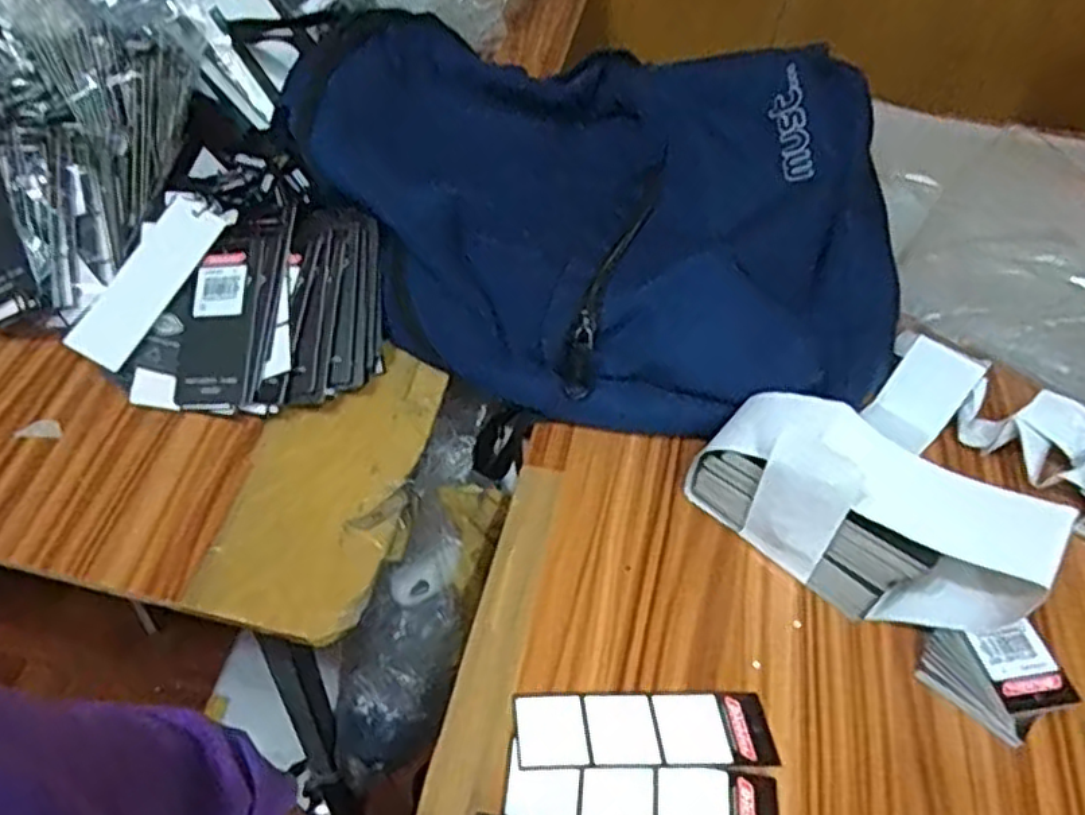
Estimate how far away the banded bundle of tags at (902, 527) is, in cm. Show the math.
Opposite edges: (706, 445), (1046, 599)
Real span ≈ 18.8 cm
Apparent span = √((1046 - 706)² + (599 - 445)²) = 373 px
Focal length ≈ 830 px
Depth = focal length · real span / apparent span = 830 · 18.8 / 373 = 41.8 cm
